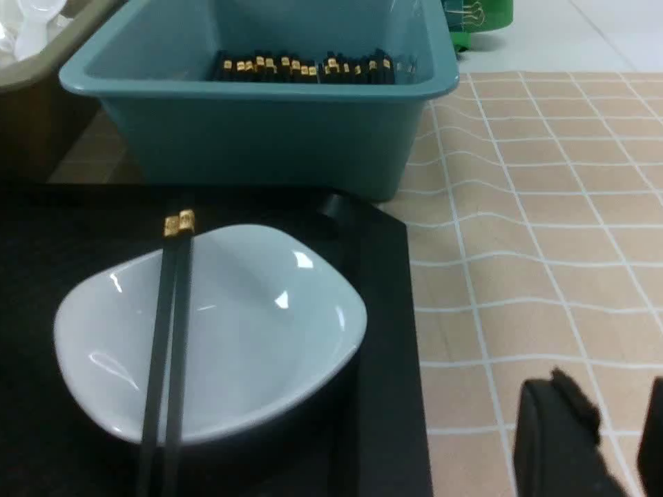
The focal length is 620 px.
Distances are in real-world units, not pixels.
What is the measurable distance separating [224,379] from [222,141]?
0.508 feet

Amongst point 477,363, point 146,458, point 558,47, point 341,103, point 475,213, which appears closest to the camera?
point 146,458

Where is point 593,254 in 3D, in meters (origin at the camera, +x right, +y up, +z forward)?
(0.158, -0.003, 0.370)

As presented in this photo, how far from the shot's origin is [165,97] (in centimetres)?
35.2

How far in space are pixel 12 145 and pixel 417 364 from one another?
292 millimetres

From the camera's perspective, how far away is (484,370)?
30.0 centimetres

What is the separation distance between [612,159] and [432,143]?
13.5 centimetres

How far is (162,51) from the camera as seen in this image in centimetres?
49.2

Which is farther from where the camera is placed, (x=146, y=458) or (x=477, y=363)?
(x=477, y=363)

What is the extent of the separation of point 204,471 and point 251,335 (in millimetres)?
73

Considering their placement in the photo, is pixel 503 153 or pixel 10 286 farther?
pixel 503 153

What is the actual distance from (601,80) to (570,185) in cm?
20.6

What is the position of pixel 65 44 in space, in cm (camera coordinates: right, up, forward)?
(-16.8, 12.9, 41.3)

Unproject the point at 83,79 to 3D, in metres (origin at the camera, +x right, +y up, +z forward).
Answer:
(-0.139, 0.096, 0.367)

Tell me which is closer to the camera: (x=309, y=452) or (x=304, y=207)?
(x=309, y=452)

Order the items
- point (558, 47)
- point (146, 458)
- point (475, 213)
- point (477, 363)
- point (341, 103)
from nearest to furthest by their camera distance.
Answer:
point (146, 458)
point (477, 363)
point (341, 103)
point (475, 213)
point (558, 47)

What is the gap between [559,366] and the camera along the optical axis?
30.0cm

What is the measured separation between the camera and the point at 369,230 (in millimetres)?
352

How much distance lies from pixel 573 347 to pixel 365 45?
392 mm

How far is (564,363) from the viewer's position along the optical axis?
0.302 metres

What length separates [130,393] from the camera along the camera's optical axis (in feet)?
0.864

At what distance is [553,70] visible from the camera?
60.1 cm

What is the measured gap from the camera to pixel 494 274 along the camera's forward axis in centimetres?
35.8
